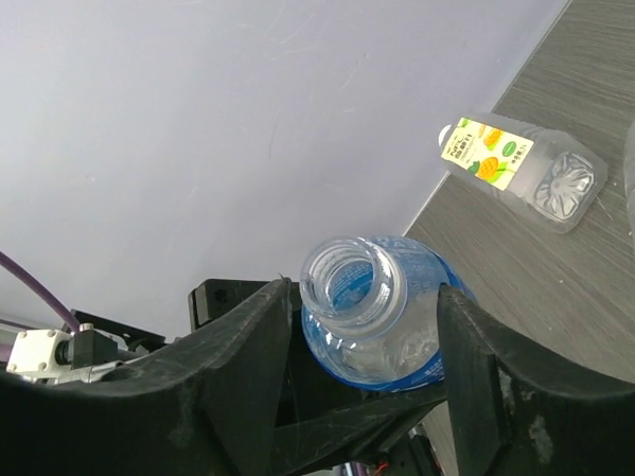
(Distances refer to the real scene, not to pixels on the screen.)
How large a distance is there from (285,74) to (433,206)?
0.268 meters

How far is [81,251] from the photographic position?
69.4cm

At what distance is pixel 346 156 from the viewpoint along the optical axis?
682 millimetres

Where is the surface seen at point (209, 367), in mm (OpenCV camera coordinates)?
(-19, 23, 83)

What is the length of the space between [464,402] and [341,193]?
615 mm

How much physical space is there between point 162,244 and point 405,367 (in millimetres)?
607

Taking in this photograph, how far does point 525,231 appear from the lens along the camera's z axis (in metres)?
0.464

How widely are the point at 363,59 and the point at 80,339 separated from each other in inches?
20.80

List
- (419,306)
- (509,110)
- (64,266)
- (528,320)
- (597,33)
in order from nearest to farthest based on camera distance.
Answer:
(419,306) < (528,320) < (597,33) < (509,110) < (64,266)

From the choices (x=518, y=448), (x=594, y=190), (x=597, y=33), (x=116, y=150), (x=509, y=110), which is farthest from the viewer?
(x=116, y=150)

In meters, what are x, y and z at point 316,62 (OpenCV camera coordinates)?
(0.000, -0.233, 0.612)

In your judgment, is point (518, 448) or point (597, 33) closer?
point (518, 448)

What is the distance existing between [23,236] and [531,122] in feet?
2.245

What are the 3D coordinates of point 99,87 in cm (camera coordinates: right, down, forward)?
(-26.4, -18.4, 59.4)

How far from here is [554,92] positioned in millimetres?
505

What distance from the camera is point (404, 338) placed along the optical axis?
0.152 metres

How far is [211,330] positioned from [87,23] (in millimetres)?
580

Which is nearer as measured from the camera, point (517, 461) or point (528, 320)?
point (517, 461)

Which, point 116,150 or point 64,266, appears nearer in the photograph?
point 116,150

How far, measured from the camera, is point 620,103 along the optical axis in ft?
1.367

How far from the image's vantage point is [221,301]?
0.234 m

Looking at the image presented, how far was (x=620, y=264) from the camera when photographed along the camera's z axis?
0.355m

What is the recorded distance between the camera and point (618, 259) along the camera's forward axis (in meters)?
0.359
